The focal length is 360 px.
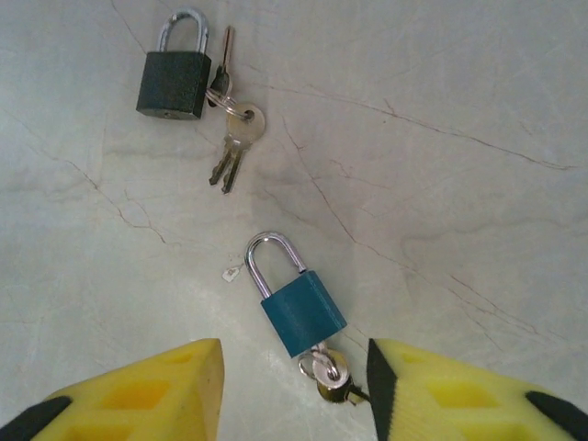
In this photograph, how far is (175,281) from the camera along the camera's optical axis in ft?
0.538

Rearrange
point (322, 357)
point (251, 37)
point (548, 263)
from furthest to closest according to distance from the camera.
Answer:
point (251, 37)
point (322, 357)
point (548, 263)

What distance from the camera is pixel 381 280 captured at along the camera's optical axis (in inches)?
5.32

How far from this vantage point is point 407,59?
0.454 ft

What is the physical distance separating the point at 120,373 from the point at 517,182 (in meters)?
0.131

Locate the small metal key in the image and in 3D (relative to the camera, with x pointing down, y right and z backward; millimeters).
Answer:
(328, 375), at (59, 15, -137)

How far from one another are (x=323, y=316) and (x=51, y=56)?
20.8 cm

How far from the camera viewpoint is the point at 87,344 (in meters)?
0.178

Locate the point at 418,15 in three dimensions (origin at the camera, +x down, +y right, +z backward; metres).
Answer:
(-0.080, 0.050, -0.138)

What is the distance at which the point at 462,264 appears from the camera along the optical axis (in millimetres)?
127

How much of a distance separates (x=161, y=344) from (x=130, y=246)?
0.160 ft

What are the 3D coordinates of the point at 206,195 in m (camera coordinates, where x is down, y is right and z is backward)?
(-0.012, -0.038, -0.163)

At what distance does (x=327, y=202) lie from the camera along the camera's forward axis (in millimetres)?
144

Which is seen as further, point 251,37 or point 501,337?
point 251,37

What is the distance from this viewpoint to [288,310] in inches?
5.32

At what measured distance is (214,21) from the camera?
0.553ft

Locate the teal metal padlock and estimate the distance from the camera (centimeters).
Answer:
(296,308), 13.4 centimeters

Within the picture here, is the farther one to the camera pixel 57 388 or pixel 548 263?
pixel 57 388

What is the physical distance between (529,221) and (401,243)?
0.139 ft
